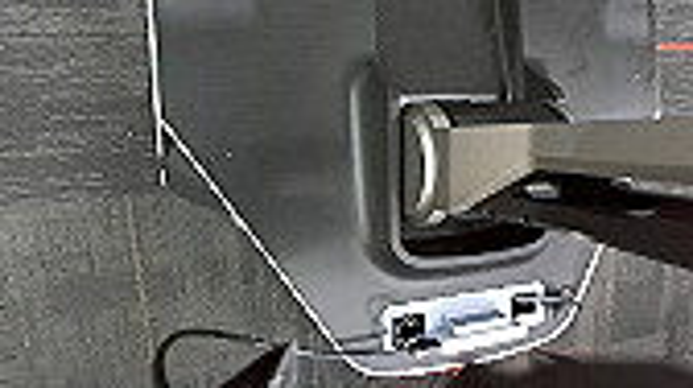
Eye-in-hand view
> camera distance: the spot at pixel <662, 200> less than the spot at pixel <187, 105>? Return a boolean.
True
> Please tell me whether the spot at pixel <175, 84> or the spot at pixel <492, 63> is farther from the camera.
The spot at pixel <492, 63>
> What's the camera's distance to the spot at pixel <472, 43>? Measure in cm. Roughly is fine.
Approx. 47 centimeters
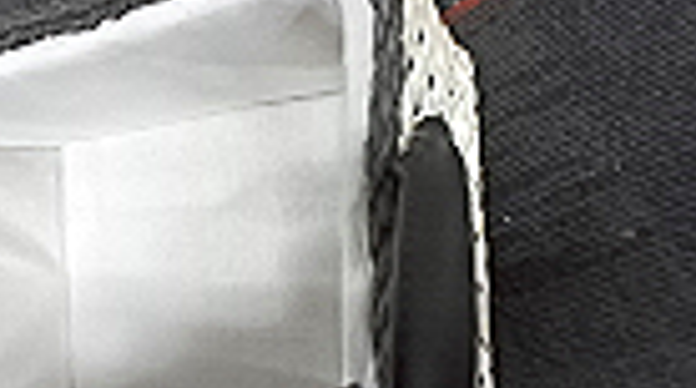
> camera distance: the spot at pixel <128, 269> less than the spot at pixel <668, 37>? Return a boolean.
False
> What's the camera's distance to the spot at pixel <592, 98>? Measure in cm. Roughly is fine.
Approx. 26 centimeters
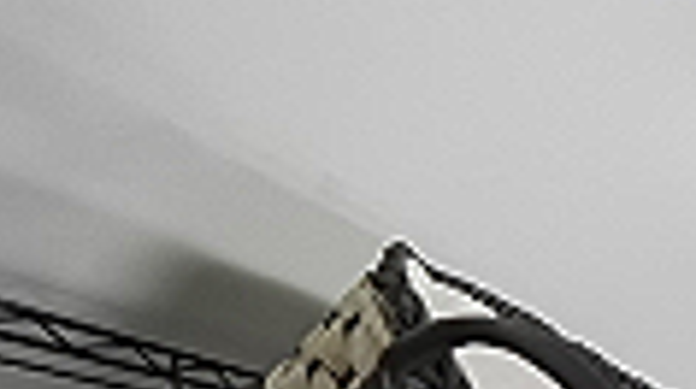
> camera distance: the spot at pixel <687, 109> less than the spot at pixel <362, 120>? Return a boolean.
False
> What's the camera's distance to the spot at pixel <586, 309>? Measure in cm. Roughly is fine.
Approx. 57 centimeters
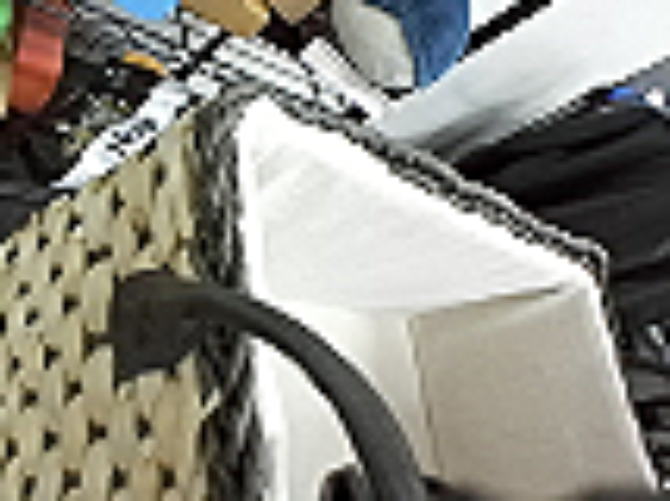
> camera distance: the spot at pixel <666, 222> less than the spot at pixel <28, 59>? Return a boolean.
False
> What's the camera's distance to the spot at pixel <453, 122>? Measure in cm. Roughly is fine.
Approx. 184 centimeters
